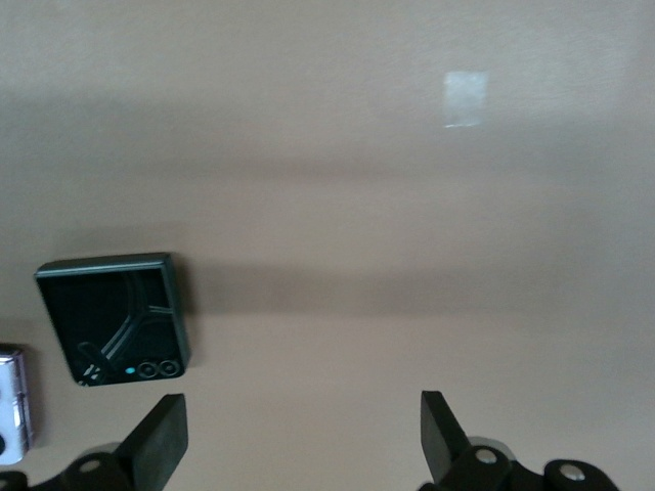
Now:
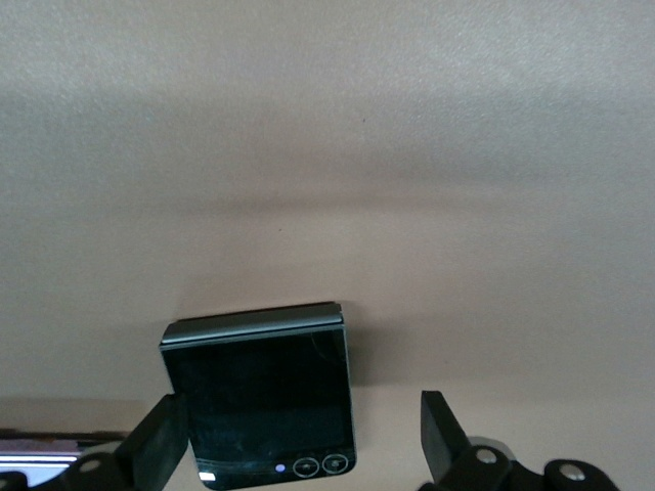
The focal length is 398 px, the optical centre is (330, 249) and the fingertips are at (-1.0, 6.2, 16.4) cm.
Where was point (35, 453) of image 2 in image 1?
out of view
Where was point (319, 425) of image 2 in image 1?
[154, 338]
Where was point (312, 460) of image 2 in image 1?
[151, 365]
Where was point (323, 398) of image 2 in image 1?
[154, 318]
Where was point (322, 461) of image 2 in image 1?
[159, 366]
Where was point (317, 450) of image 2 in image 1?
[155, 357]
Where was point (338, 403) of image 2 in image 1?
[166, 323]
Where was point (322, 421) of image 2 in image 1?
[156, 336]
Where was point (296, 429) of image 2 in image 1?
[138, 341]
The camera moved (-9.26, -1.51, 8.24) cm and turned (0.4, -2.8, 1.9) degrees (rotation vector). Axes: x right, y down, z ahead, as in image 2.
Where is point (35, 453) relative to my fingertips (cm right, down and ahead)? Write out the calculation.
In image 1: out of view, so can't triangulate
Depth ≈ 17.1 cm
Right of the camera = (x - centre x) * depth / focal length = (35 - 330) * 17.1 / 398 = -12.7 cm
Down from the camera = (y - centre y) * depth / focal length = (453 - 249) * 17.1 / 398 = 8.8 cm
From the fingertips = (right, down, depth) - fingertips = (-12.7, 8.8, 17.1) - (-1.0, 6.2, 16.4) = (-11.7, 2.6, 0.7) cm
Between the fingers? no
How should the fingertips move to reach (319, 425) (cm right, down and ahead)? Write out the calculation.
In image 1: (154, 338)
Lens distortion: small
Corrected for the turn = (154, 338) rotated by (-0.4, 2.8, -1.9) degrees = (180, 344)
Disparity in x = 180 - 319 = -139 px
Pixels from centre = 180 - 330 = -150 px
Depth = (focal length * move right - pixels from centre * move ahead) / disparity = (398 * (-9.26) - (-150) * 8.24) / (-139) = (-3685.48 - (-1236)) / (-139) = -2449.48 / (-139) = 17.6 cm
Right of the camera = (x - centre x) * depth / focal length = (319 - 330) * 17.6 / 398 = -0.5 cm
Down from the camera = (y - centre y) * depth / focal length = (425 - 249) * 17.6 / 398 = 7.8 cm
From the fingertips = (right, down, depth) - fingertips = (-0.5, 7.8, 17.6) - (-1.0, 6.2, 16.4) = (0.5, 1.6, 1.2) cm
Between the fingers? maybe
